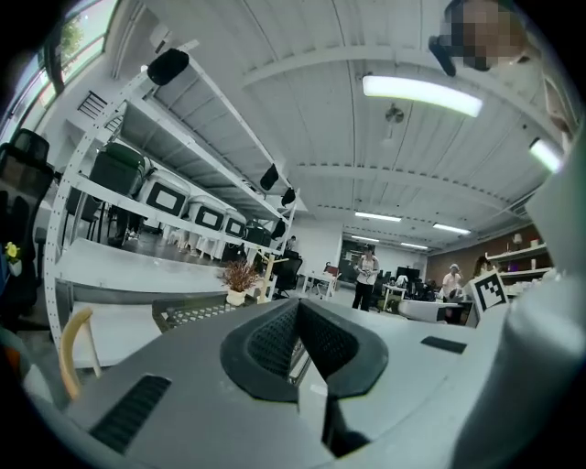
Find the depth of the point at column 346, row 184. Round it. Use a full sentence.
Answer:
Looking through the camera, the point at column 346, row 184 is about 3.0 m away.
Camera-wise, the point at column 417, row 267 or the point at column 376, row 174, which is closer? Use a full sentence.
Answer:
Out of the point at column 417, row 267 and the point at column 376, row 174, closest to the camera is the point at column 376, row 174.
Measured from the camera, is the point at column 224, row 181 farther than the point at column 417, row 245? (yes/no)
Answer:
no
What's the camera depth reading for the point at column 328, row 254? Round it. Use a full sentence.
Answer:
The point at column 328, row 254 has a depth from the camera of 4.8 m.
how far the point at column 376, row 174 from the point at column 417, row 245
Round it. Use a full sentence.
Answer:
The estimated distance from the point at column 417, row 245 to the point at column 376, row 174 is 4.3 m.
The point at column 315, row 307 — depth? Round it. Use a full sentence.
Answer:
Measured from the camera, the point at column 315, row 307 is 0.1 m away.
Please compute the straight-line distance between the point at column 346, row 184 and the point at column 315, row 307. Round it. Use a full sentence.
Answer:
In the real scene, the point at column 346, row 184 and the point at column 315, row 307 are separated by 3.3 m, point to point.
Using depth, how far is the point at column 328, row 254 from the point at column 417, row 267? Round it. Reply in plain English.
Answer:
Straight-line distance, the point at column 328, row 254 to the point at column 417, row 267: 3.9 m.
